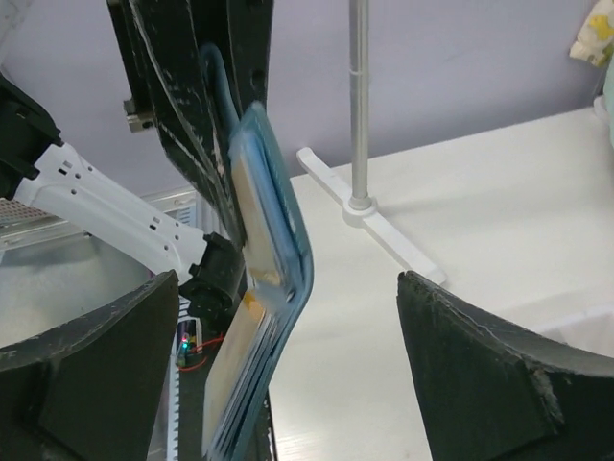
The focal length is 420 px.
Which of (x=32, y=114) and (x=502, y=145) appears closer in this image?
(x=32, y=114)

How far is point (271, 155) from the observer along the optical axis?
15.4cm

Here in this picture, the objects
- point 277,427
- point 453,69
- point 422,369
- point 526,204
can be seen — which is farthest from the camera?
point 453,69

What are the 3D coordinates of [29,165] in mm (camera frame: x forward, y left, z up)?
(379, 262, 61)

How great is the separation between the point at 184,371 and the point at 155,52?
47.5 centimetres

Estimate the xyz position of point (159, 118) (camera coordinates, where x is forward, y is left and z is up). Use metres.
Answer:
(0.211, 0.076, 0.058)

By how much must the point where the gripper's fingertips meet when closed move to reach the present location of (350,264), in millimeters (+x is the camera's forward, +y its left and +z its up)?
(483, -73, -34)

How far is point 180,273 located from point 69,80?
383 millimetres

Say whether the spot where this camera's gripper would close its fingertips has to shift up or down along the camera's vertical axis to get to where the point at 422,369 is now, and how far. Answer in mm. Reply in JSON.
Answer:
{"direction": "down", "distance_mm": 24}

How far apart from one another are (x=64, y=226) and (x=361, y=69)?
627mm

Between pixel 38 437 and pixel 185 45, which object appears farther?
pixel 185 45

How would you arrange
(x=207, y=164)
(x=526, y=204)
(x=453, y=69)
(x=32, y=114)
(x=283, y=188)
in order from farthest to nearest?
(x=453, y=69) → (x=526, y=204) → (x=32, y=114) → (x=207, y=164) → (x=283, y=188)

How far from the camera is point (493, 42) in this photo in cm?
70.2

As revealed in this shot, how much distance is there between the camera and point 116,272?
0.688 metres

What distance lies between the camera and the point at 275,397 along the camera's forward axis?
1.696 ft

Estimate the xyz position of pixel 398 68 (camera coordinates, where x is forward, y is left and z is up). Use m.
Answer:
(0.704, -0.154, 0.273)

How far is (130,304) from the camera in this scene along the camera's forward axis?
106 millimetres

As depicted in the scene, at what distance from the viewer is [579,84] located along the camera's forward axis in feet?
2.618

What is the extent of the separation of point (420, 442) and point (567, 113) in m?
0.667

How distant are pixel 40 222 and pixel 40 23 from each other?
0.390m

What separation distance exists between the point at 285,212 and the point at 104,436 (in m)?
0.089

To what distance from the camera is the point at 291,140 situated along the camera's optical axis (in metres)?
0.772

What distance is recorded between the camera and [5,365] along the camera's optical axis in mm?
66

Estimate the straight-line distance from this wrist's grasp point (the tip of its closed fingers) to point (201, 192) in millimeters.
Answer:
101

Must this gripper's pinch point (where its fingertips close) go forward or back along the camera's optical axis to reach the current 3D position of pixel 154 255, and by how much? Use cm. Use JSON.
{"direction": "forward", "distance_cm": 30.5}

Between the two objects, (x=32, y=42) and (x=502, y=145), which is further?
(x=502, y=145)

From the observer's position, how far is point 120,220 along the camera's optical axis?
0.434 m
